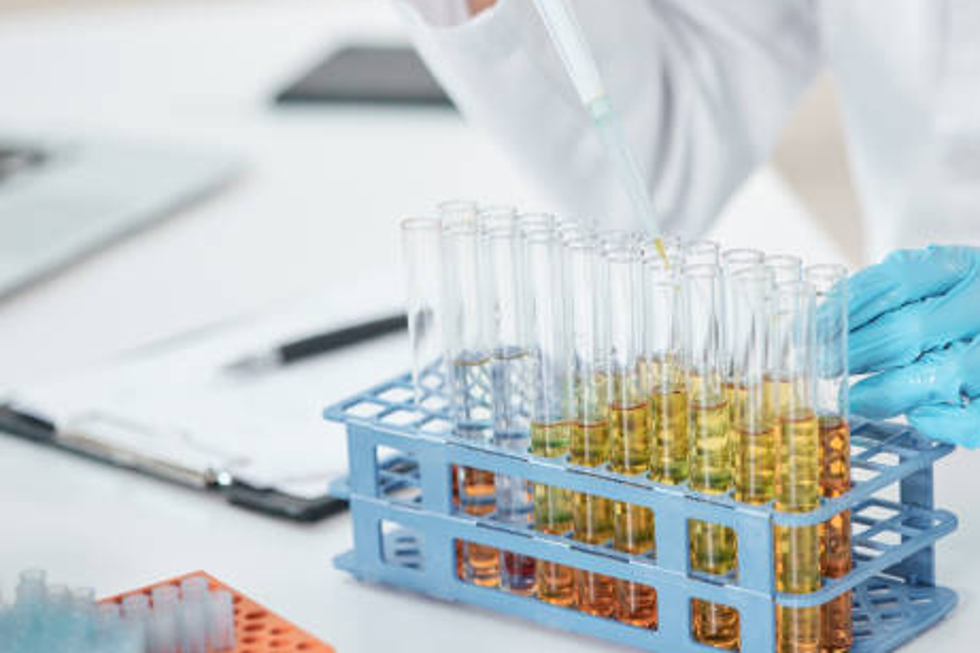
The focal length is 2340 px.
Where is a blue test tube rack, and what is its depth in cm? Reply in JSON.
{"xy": [432, 528], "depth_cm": 94.3}
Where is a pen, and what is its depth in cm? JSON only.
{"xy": [317, 345], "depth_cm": 121.7}
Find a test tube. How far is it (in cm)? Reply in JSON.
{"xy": [834, 443], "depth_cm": 88.2}
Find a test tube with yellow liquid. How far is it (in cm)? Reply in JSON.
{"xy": [796, 469], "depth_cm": 86.3}
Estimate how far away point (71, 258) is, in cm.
142.2
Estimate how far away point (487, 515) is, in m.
0.947
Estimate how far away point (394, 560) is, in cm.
96.5
